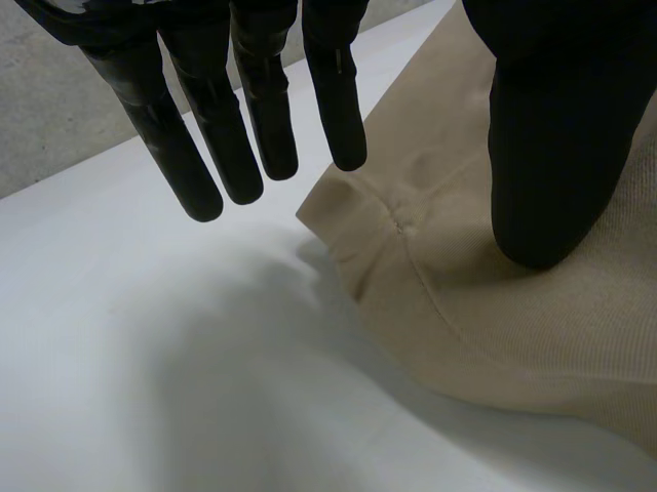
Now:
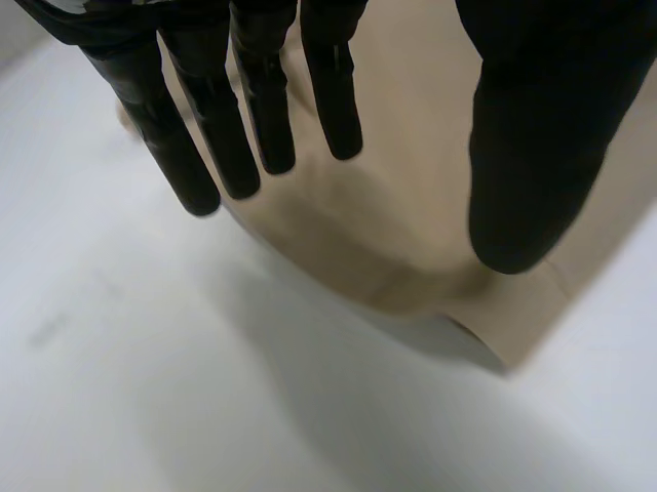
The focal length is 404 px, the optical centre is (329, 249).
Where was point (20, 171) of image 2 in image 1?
[74, 302]
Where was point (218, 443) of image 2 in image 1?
out of view
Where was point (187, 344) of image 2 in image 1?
out of view
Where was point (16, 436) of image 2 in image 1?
out of view
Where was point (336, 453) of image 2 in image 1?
out of view
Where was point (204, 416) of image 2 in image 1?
out of view
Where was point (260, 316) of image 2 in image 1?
out of view
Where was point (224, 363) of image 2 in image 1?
out of view
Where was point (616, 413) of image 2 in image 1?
out of view
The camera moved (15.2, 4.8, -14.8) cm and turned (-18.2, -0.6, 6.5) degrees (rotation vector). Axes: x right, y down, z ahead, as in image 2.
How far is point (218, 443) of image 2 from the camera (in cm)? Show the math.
Match in image 1: out of view, so can't triangulate
Estimated depth ≈ 17.1 cm
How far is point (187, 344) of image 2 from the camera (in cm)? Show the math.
Match in image 1: out of view, so can't triangulate
Estimated depth ≈ 20.4 cm
